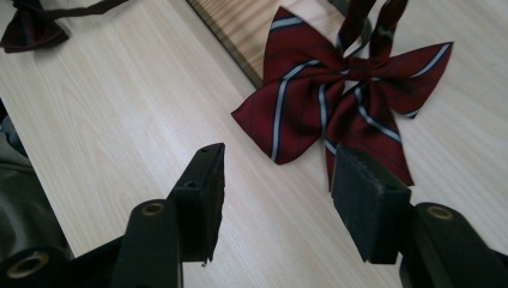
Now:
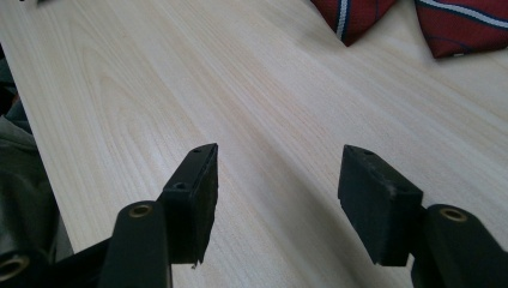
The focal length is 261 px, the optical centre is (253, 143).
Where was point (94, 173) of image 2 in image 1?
[99, 228]
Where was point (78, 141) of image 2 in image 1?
[84, 201]
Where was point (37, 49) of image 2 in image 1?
[37, 110]
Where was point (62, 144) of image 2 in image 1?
[72, 202]
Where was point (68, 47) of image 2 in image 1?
[65, 113]
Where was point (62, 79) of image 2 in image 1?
[64, 144]
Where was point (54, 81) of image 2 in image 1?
[57, 144]
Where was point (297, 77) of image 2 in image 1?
[242, 178]
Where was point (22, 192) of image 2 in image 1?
[37, 217]
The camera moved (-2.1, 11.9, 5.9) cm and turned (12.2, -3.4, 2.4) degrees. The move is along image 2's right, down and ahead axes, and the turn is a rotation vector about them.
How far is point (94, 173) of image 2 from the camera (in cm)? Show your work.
Match in image 1: (99, 228)
Lens distortion: small
Without the rotation = (99, 228) rotated by (-12.2, 3.4, -2.4) degrees = (110, 298)
Shift in y = 298 - 173 = 125 px
Pixels from centre = 298 - 143 = 155 px
Depth = (focal length · move down - pixels from centre · move ahead) / shift = (261 · 11.9 - 155 · 5.9) / 125 = (3105.9 - 914.5) / 125 = 2191.4 / 125 = 17.5 cm
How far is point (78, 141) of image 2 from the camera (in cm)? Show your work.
Match in image 1: (84, 201)
Lens distortion: small
Without the rotation = (84, 201) rotated by (-12.2, 3.4, -2.4) degrees = (97, 267)
Shift in y = 267 - 141 = 126 px
Pixels from centre = 267 - 143 = 124 px
Depth = (focal length · move down - pixels from centre · move ahead) / shift = (261 · 11.9 - 124 · 5.9) / 126 = (3105.9 - 731.6) / 126 = 2374.3 / 126 = 18.8 cm
